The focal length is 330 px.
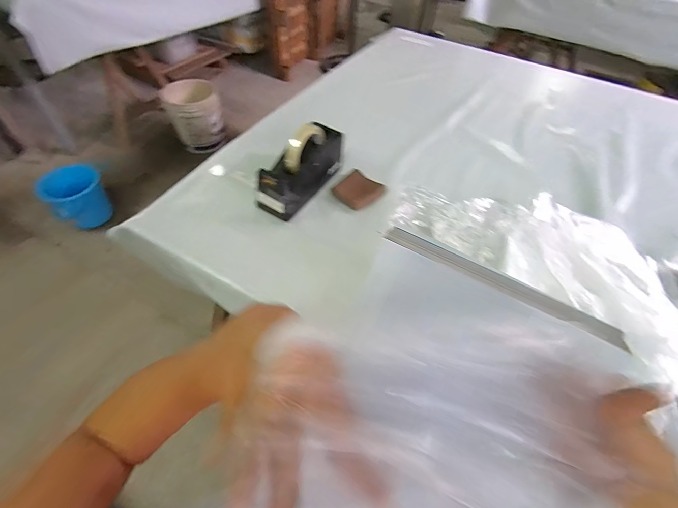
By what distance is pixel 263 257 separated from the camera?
0.572 metres

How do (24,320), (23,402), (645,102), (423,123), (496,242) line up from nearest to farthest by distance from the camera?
(496,242) → (423,123) → (645,102) → (23,402) → (24,320)

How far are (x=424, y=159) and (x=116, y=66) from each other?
2299mm

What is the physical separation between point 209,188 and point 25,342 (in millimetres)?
1475

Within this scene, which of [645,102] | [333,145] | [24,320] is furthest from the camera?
[24,320]

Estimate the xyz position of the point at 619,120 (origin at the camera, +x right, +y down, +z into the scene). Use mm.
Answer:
(859, -408, 995)

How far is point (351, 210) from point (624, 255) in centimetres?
51.8

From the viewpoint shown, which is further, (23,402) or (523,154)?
(23,402)

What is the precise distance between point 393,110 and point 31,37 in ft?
5.846

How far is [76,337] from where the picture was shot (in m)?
1.473

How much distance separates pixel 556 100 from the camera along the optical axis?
1063mm

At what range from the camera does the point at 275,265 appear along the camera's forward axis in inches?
22.16

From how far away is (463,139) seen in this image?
83.2cm

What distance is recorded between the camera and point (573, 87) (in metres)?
1.120

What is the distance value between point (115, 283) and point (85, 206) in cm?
47.0

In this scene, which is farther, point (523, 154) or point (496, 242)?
point (523, 154)

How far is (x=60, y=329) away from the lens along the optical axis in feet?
4.762

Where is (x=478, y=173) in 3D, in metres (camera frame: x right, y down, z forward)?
(0.323, -0.187, 0.753)

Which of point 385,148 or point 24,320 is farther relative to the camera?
point 24,320

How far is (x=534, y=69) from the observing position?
3.858 ft

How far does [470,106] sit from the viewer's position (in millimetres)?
958

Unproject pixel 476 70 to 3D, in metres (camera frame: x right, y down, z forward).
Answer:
(0.480, -0.640, 1.132)

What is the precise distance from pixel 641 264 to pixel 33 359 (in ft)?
6.847
